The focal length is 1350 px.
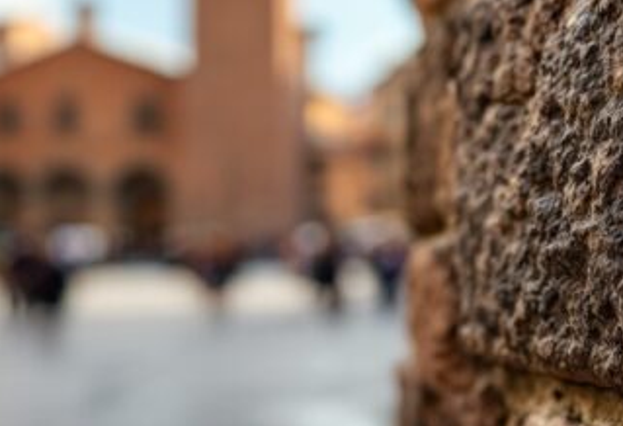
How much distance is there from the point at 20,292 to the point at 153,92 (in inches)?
1455

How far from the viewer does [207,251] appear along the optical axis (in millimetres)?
20406

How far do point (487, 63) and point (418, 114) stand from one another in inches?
21.5

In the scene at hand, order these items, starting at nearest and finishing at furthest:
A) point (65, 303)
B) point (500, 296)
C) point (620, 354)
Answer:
point (620, 354)
point (500, 296)
point (65, 303)

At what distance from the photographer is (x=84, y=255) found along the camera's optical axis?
125 ft

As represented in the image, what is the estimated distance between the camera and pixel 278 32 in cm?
4397

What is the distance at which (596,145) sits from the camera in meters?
1.20

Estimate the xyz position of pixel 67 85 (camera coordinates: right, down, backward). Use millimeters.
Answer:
(-9855, -5153, -53680)

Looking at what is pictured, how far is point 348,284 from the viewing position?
99.1ft

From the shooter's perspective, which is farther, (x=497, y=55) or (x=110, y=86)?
(x=110, y=86)

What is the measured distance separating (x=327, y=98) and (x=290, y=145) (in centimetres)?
2863

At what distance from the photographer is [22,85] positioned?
54.1 meters

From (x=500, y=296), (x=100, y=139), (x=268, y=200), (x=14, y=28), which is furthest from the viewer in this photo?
(x=14, y=28)

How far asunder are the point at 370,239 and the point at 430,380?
130 feet

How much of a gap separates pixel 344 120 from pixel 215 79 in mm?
28778

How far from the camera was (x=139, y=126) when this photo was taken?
5400 centimetres

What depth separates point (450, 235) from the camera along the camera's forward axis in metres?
1.85

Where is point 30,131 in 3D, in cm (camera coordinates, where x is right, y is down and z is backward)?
(-1140, -327, -5389)

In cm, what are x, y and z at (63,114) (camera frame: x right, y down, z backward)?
(-1002, -397, -5375)

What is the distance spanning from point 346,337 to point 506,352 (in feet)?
44.7

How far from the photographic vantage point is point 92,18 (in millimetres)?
57896

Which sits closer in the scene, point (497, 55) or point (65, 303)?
point (497, 55)

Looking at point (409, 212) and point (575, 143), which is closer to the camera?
point (575, 143)
